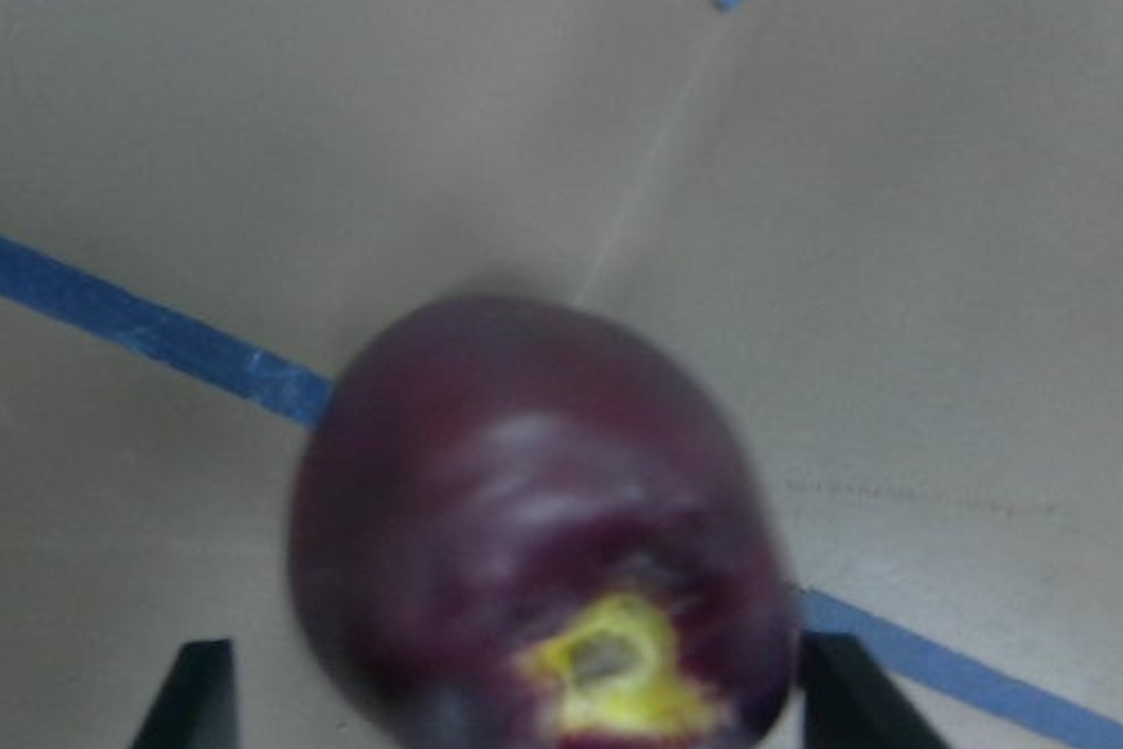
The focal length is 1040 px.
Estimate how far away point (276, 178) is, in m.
0.187
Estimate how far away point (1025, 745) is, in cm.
23.5
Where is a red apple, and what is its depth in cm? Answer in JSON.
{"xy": [539, 572], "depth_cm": 13.5}
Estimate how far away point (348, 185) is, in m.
0.189
